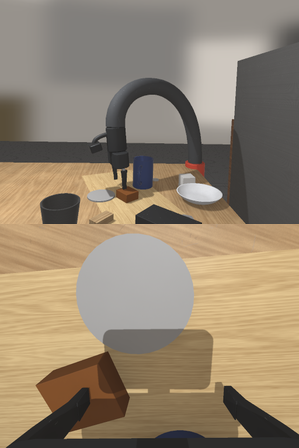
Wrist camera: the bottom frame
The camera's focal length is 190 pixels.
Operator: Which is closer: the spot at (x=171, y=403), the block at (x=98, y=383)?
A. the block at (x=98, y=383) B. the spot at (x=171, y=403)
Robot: A
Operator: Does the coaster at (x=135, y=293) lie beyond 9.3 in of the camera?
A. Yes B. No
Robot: B
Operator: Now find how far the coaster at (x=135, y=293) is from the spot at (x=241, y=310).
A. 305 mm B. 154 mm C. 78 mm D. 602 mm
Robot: C
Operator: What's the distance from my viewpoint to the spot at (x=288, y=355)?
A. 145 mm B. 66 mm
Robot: A
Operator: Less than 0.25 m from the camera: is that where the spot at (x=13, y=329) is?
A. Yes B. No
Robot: A
